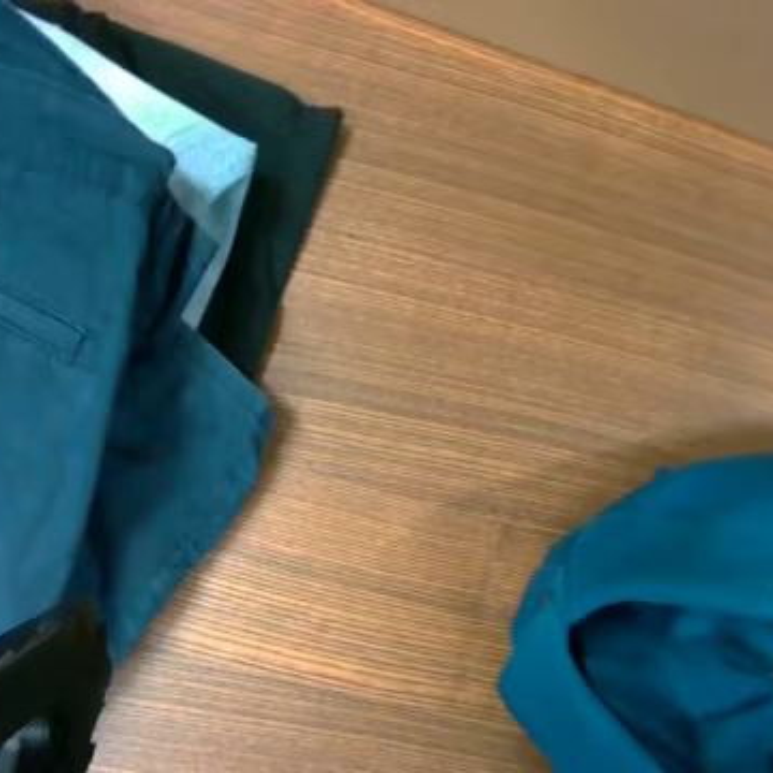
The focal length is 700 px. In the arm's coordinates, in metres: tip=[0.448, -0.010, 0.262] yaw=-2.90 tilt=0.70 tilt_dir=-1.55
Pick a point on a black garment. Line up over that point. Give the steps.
Black garment: at (245, 104)
Where the gripper would land: (352, 568)
Offset right in the picture ≈ -0.069 m
Offset up in the picture ≈ 0.248 m
Picture right, in the arm's axes = (cos(yaw), sin(yaw)) = (cos(-2.90), sin(-2.90)) = (-0.971, -0.239)
Picture up, in the arm's axes = (-sin(yaw), cos(yaw)) = (0.239, -0.971)
Move = offset right × picture right + offset up × picture up = -0.069 × (-0.971, -0.239) + 0.248 × (0.239, -0.971) = (0.126, -0.224) m
Goal = tip + move = (0.448, -0.010) + (0.126, -0.224) = (0.574, -0.234) m
Length of the move = √(0.126² + (-0.224)²) = 0.257 m
Lined up to begin with (within 0.02 m)? 0.257 ≥ 0.02, so no
